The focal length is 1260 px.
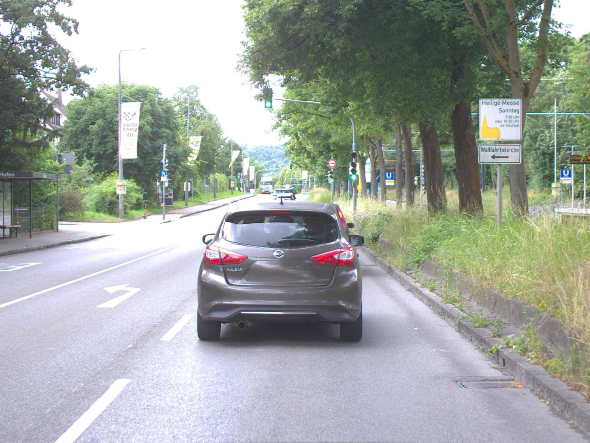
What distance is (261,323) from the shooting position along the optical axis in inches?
497

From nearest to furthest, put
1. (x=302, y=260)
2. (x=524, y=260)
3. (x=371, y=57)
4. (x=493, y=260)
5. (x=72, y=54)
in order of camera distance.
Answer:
(x=302, y=260)
(x=524, y=260)
(x=493, y=260)
(x=371, y=57)
(x=72, y=54)

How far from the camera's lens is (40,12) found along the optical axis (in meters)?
41.9

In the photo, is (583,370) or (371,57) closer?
(583,370)

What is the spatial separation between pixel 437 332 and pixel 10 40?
3047 centimetres

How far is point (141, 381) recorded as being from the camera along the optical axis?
10512 millimetres

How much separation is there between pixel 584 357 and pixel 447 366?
9.45 ft

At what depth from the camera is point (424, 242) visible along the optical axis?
26086 mm

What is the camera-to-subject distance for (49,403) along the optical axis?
9.37 m

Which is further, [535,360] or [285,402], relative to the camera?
[535,360]

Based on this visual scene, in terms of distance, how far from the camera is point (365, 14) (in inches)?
1131

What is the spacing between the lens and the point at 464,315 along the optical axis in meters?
15.0

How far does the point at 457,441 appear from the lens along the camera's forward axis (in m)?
8.18

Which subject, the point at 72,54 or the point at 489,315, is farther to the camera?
the point at 72,54

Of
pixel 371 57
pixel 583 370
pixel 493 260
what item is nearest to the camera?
pixel 583 370

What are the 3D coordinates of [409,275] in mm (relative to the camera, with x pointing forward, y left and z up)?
(24154, -2183, -1025)

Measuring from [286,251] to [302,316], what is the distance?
0.67m

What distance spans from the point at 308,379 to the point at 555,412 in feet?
8.00

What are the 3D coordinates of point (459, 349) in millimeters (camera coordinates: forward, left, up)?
(13045, -1702, -1317)

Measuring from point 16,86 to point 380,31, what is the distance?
20.4 meters

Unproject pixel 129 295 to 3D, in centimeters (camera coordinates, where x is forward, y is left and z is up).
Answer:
(1954, 255, -114)

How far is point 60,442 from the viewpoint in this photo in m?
7.91

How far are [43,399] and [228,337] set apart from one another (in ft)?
13.0
